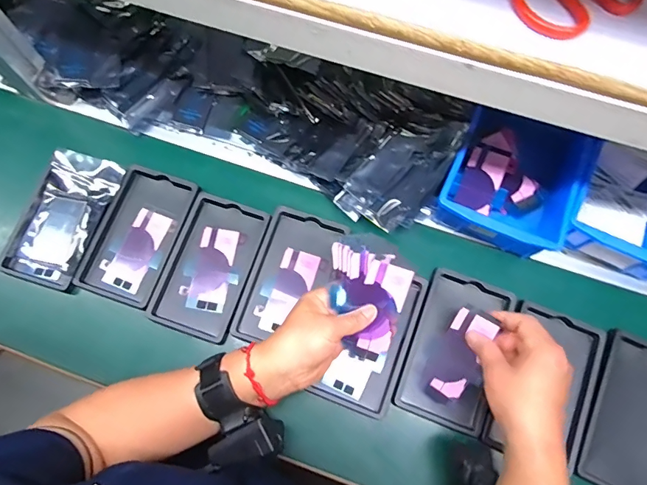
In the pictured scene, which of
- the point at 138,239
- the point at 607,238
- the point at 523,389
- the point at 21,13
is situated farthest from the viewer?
the point at 21,13

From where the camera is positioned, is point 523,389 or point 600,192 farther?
point 600,192

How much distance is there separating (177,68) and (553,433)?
0.581 m

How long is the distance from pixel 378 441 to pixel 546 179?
14.48 inches

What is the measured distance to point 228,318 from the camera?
0.458 metres

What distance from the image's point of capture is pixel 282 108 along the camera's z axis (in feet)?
1.724

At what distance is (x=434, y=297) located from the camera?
471 millimetres

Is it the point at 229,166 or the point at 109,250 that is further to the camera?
the point at 229,166

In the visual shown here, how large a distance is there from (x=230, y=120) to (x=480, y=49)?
0.334 m

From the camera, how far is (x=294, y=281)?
0.485 metres

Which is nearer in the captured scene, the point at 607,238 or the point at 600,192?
the point at 607,238

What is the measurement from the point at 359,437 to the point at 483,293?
0.212 meters

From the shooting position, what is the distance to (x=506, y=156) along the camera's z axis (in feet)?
1.649

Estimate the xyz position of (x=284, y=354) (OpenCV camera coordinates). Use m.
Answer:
(-0.035, 0.098, 0.363)

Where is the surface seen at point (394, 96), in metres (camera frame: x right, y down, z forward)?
(0.085, -0.174, 0.513)

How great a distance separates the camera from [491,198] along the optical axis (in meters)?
0.495

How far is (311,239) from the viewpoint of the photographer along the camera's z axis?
49.7 cm

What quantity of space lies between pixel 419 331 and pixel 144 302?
0.305 m

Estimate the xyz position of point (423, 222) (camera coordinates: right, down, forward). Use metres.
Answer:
(0.118, -0.023, 0.500)

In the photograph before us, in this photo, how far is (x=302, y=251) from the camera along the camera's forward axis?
0.491 metres

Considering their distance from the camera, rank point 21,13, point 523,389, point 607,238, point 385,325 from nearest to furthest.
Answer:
point 523,389, point 385,325, point 607,238, point 21,13

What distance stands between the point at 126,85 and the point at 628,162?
2.006ft

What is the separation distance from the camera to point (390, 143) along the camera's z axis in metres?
0.491
